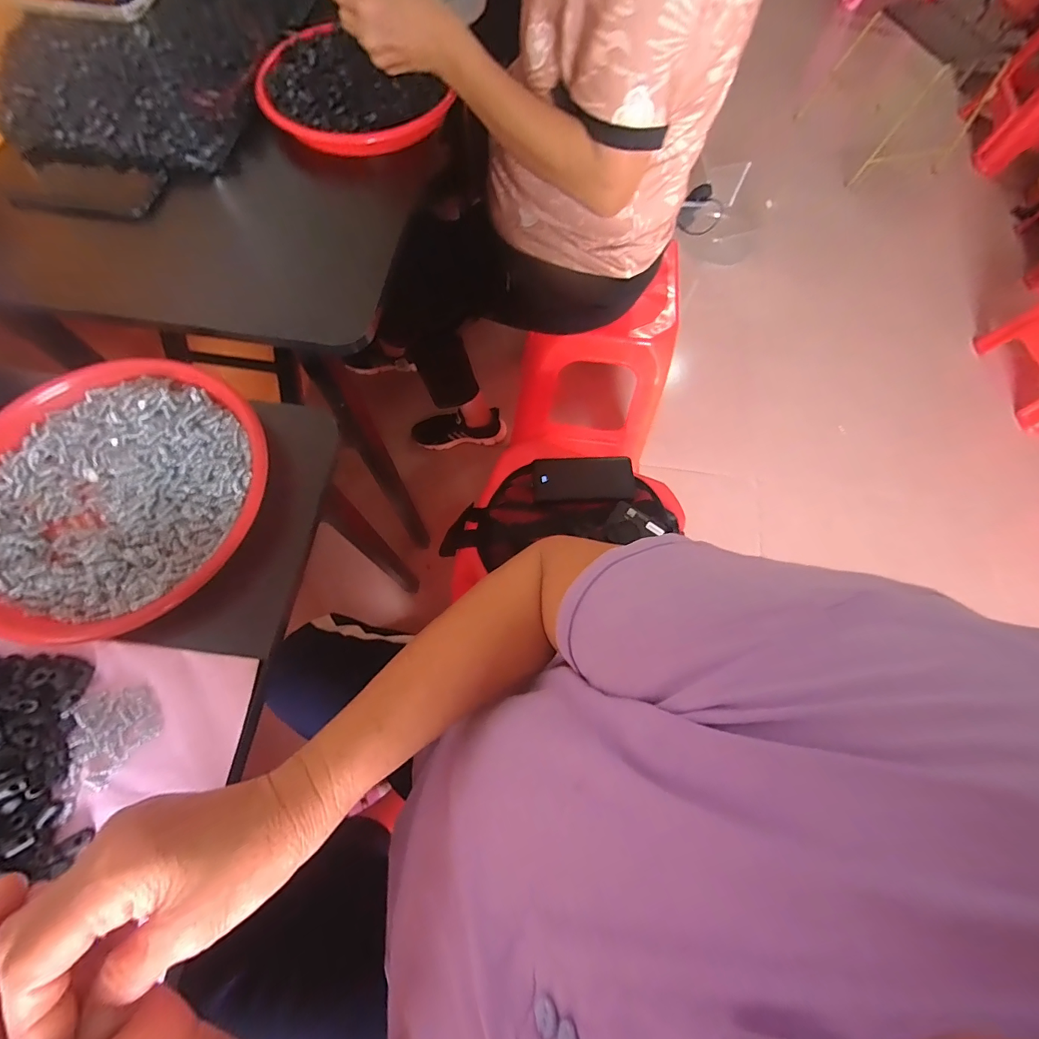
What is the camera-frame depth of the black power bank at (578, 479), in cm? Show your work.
Edge pixels: (532, 482), (635, 478)
True size across the line of sight ≈ 15.9 cm
Size in pixels = √((635 - 532)² + (482 - 478)²) = 103 px
Focal length ≈ 450 px
Depth = focal length · true size / size in pixels = 450 · 15.9 / 103 = 69.5 cm
